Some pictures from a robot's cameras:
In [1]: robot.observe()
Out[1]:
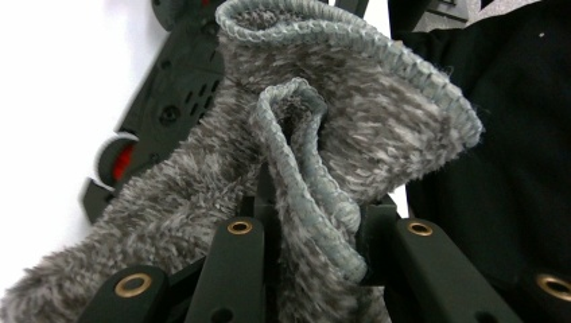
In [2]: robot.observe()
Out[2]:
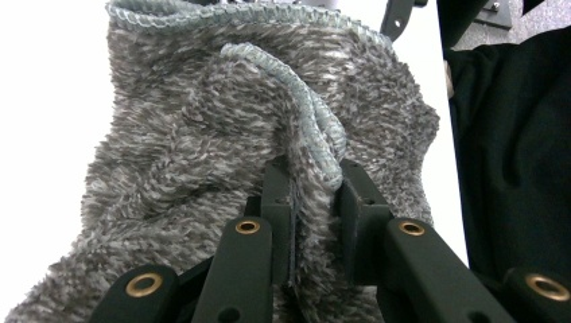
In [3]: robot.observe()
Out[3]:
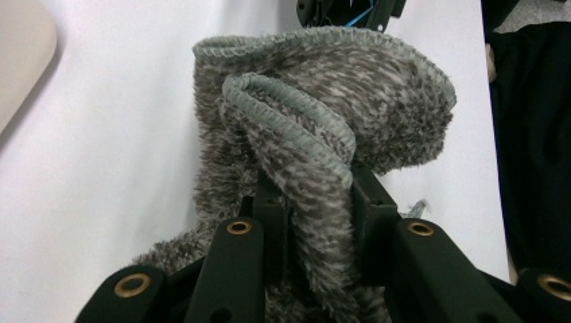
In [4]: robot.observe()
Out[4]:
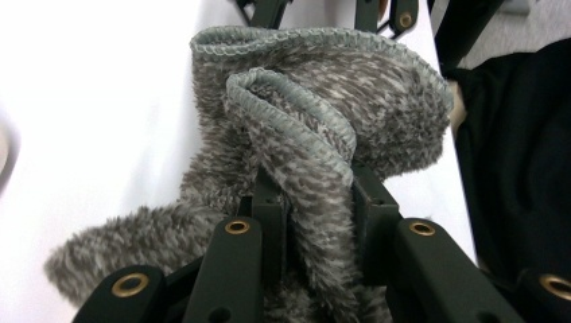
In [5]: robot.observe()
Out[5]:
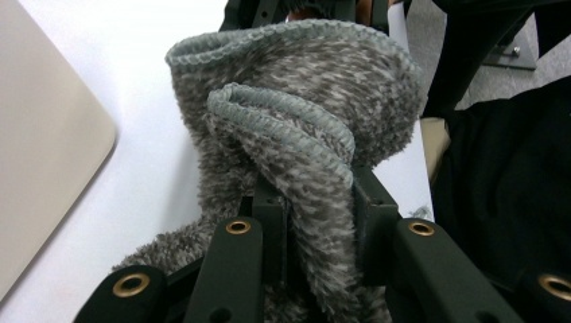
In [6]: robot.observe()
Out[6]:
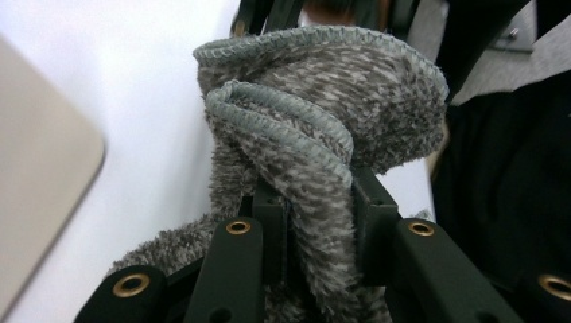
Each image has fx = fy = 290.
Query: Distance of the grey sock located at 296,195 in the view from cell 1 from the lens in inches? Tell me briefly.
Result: 2.9 inches, roughly.
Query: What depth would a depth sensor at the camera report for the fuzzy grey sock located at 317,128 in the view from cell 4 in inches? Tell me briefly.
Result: About 3.3 inches from the camera.
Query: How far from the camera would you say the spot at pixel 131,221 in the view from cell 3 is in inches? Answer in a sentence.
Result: That's 6.5 inches.
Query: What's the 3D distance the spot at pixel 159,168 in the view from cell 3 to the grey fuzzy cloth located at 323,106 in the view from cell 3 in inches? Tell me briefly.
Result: Around 5.0 inches, point to point.
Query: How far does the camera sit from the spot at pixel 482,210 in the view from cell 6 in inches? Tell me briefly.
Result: 11.7 inches or so.
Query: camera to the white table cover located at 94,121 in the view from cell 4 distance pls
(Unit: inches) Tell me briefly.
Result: Roughly 7.6 inches.
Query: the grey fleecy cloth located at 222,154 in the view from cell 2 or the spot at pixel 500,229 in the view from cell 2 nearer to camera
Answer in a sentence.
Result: The grey fleecy cloth located at 222,154 in the view from cell 2 sits closer.
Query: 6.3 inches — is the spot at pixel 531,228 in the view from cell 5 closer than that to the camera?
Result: No
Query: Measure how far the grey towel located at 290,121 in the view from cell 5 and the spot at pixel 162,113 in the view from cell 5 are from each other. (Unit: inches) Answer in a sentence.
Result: They're about 9.5 inches apart.
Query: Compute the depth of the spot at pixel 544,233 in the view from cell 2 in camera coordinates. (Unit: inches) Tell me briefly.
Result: Depth: 8.3 inches.
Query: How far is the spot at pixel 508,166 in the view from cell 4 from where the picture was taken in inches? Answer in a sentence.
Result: It's roughly 10.1 inches from the lens.
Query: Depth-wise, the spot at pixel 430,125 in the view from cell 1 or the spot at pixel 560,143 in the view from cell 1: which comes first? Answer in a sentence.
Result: The spot at pixel 430,125 in the view from cell 1 is the nearer one.
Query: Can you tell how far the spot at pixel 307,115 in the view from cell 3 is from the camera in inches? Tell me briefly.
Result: Approximately 3.3 inches.
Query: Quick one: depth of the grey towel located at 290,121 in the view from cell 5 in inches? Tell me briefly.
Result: Approximately 3.2 inches.
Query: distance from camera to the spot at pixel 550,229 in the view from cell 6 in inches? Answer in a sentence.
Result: The spot at pixel 550,229 in the view from cell 6 sits about 10.8 inches away.
